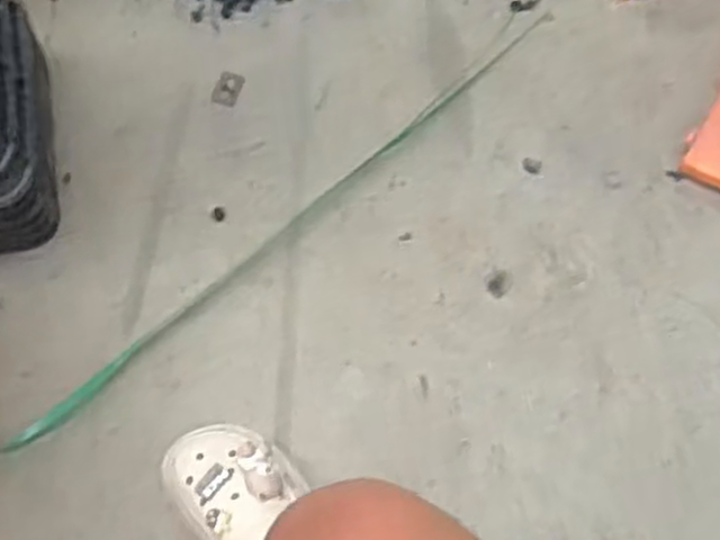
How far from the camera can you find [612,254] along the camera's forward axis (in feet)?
3.255

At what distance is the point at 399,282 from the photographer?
95.9cm

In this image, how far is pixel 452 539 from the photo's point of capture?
0.364 metres

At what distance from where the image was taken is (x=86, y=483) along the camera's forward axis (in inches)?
32.97

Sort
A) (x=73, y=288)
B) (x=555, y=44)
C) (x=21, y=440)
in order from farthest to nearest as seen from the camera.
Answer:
(x=555, y=44) > (x=73, y=288) > (x=21, y=440)

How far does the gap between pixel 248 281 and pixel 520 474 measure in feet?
1.167

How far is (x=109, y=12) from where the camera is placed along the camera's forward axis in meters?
1.091

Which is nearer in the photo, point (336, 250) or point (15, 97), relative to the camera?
point (15, 97)

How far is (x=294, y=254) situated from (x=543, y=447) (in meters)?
0.339

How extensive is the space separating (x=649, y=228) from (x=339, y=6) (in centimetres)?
46.2

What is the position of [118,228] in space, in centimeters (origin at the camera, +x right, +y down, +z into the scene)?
(-27.3, -4.5, 97.2)

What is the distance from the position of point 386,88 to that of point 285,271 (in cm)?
26.5

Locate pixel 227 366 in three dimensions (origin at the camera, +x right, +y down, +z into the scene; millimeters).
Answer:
(-140, 102, 898)

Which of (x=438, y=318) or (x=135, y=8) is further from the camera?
(x=135, y=8)

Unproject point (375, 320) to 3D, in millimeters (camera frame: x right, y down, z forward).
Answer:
(16, 55, 935)

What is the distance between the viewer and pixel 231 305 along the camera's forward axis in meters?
0.933

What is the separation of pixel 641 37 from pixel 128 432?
2.518ft

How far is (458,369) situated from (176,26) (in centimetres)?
54.9

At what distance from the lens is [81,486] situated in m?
0.837

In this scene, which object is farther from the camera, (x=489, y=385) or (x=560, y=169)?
(x=560, y=169)

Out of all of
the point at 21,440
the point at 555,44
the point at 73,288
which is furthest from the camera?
the point at 555,44

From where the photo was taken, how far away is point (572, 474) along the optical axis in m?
0.876

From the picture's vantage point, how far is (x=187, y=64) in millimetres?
1067
